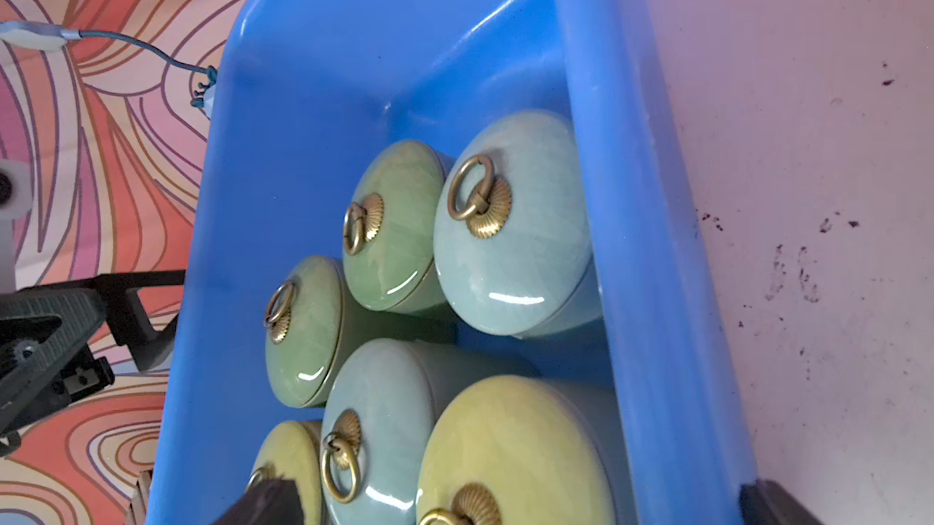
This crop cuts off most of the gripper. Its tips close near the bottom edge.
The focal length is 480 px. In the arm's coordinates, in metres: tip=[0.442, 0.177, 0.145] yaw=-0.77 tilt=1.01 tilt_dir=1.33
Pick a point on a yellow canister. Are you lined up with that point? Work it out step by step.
Yellow canister: at (516, 522)
Going straight down, the gripper lands at: (741, 470)
Error right in the picture ≈ -0.033 m
Error up in the picture ≈ -0.010 m
Picture right, in the arm's axes = (cos(yaw), sin(yaw)) = (cos(-0.77), sin(-0.77)) = (0.718, -0.696)
Picture up, in the arm's axes = (-sin(yaw), cos(yaw)) = (0.696, 0.718)
Move = error right · picture right + error up · picture up = -0.033 · (0.718, -0.696) + (-0.010) · (0.696, 0.718) = (-0.031, 0.016) m
New position = tip + move = (0.442, 0.177) + (-0.031, 0.016) = (0.411, 0.193) m
Length of the move = √((-0.031)² + 0.016²) = 0.035 m
Lined up (within 0.02 m)? 0.035 ≥ 0.02, so no
